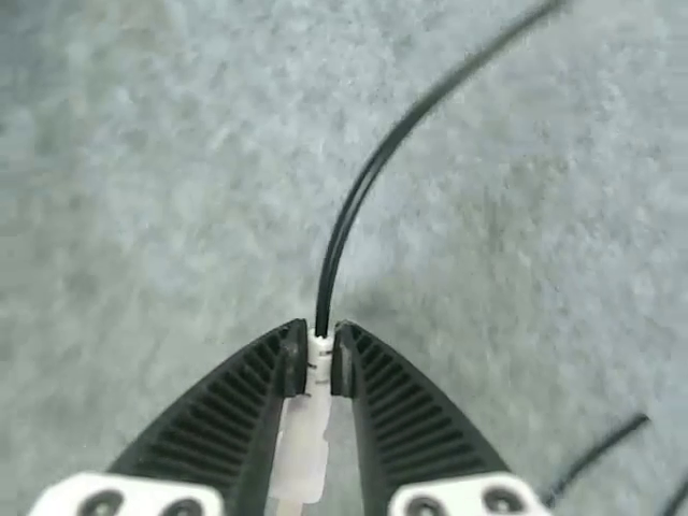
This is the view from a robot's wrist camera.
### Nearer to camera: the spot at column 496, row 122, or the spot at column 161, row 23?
the spot at column 161, row 23

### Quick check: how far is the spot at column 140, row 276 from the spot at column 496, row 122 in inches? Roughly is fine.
6 inches

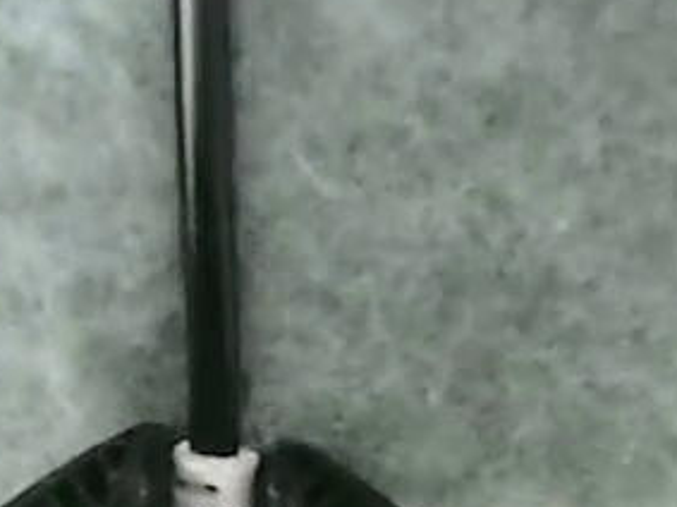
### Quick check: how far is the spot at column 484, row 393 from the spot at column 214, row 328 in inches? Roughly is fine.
1 inch

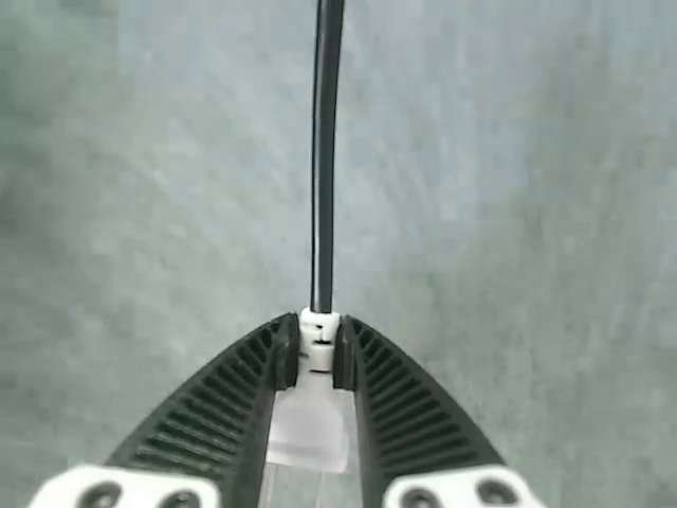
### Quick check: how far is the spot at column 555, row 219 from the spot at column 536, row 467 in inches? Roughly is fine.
4 inches

